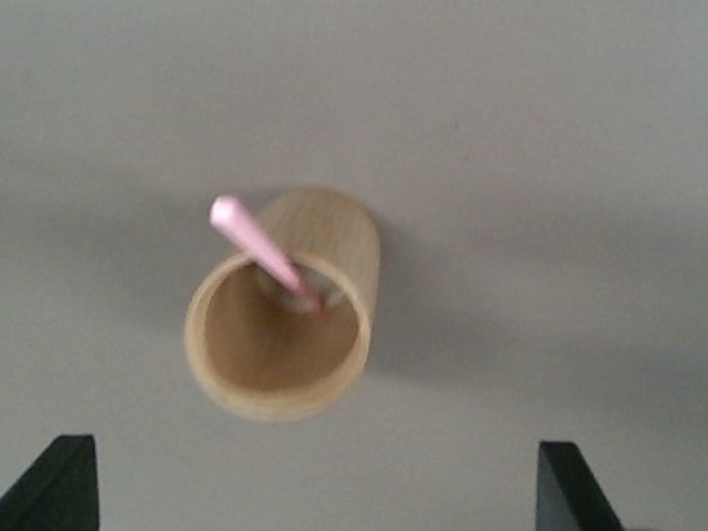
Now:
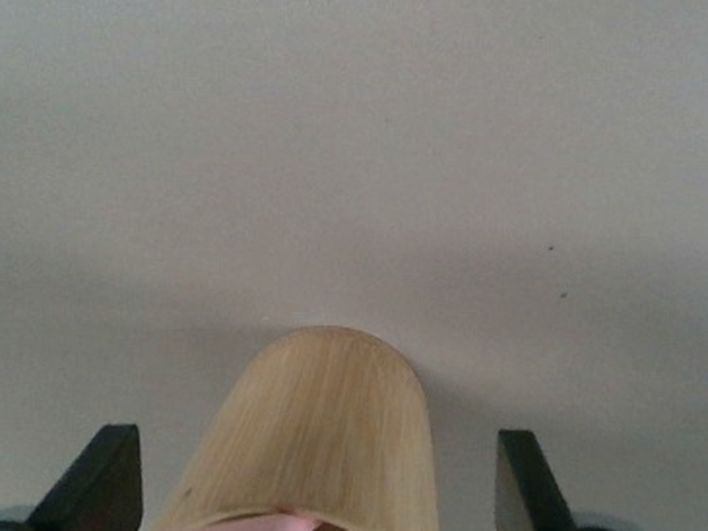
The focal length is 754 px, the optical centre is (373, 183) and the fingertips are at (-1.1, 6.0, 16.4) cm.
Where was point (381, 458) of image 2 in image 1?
[335, 240]
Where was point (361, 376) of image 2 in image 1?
[329, 207]
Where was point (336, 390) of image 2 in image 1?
[312, 211]
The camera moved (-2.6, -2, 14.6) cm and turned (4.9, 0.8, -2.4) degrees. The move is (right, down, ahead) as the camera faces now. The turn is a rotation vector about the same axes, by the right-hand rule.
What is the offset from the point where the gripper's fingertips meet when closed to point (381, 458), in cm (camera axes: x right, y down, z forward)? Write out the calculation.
Match in image 1: (335, 240)
Lens distortion: small
With the camera's turn undone = (335, 240) rotated by (-4.9, -0.8, 2.4) degrees = (320, 304)
Parallax in y = 304 − 458 = -154 px
Pixels from centre = 304 − 183 = 121 px
Depth = (focal length × move down − pixels from centre × move ahead) ÷ parallax = (754 × (-2) − 121 × 14.6) ÷ (-154) = (-1508 − 1766.6) ÷ (-154) = -3274.6 ÷ (-154) = 21.3 cm
Right of the camera = (x − centre x) × depth ÷ focal length = (381 − 373) × 21.3 ÷ 754 = 0.2 cm
Down from the camera = (y − centre y) × depth ÷ focal length = (458 − 183) × 21.3 ÷ 754 = 7.8 cm
Offset = (right, down, depth) − fingertips = (0.2, 7.8, 21.3) − (-1.1, 6.0, 16.4) = (1.3, 1.8, 4.9) cm
Is that point where the fingertips would close? no
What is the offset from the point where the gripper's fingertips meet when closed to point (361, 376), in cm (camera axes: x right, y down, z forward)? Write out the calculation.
Match in image 1: (329, 207)
Lens distortion: small
With the camera's turn undone = (329, 207) rotated by (-4.9, -0.8, 2.4) degrees = (316, 270)
Parallax in y = 270 − 376 = -106 px
Pixels from centre = 270 − 183 = 87 px
Depth = (focal length × move down − pixels from centre × move ahead) ÷ parallax = (754 × (-2) − 87 × 14.6) ÷ (-106) = (-1508 − 1270.2) ÷ (-106) = -2778.2 ÷ (-106) = 26.2 cm
Right of the camera = (x − centre x) × depth ÷ focal length = (361 − 373) × 26.2 ÷ 754 = -0.4 cm
Down from the camera = (y − centre y) × depth ÷ focal length = (376 − 183) × 26.2 ÷ 754 = 6.7 cm
Offset = (right, down, depth) − fingertips = (-0.4, 6.7, 26.2) − (-1.1, 6.0, 16.4) = (0.7, 0.7, 9.8) cm
Is that point where the fingertips would close? no
